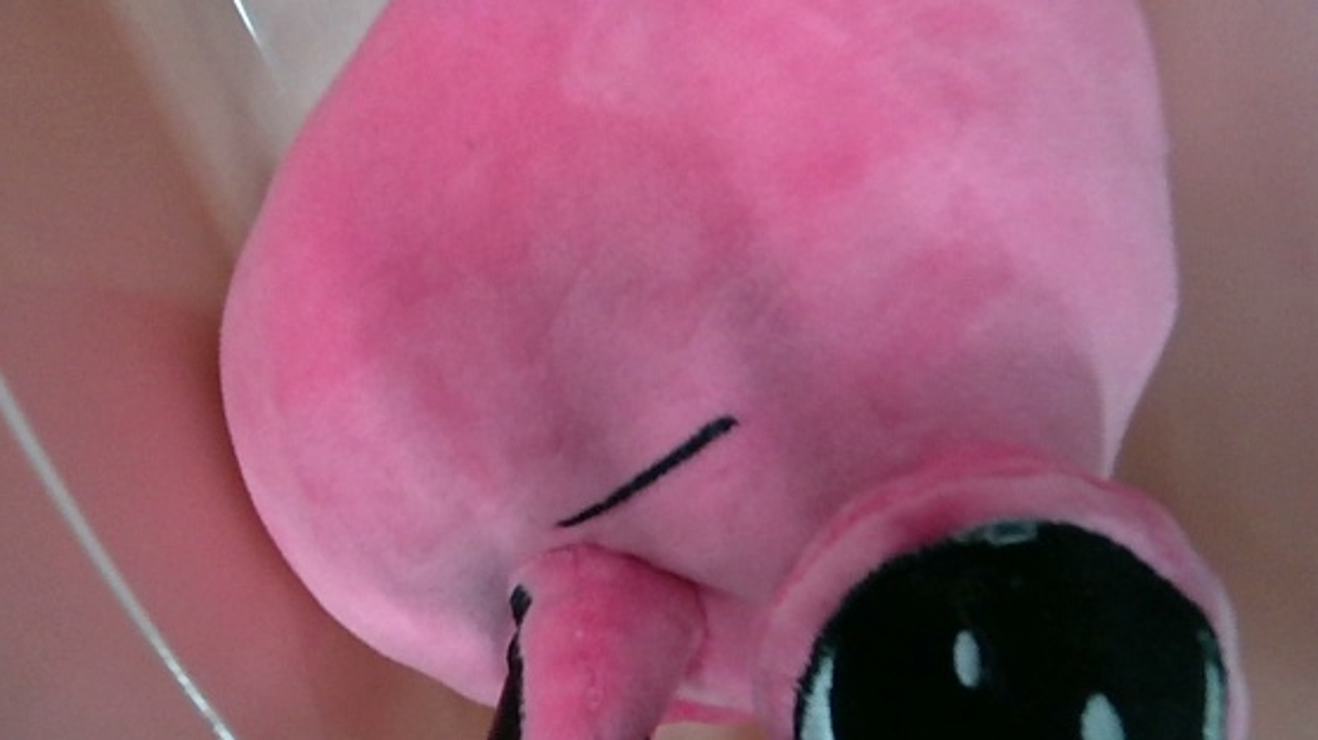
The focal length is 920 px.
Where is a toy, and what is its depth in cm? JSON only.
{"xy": [703, 289], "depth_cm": 13.0}
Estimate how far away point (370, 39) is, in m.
0.15
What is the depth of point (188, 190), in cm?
21.4
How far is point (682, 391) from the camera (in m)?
0.14
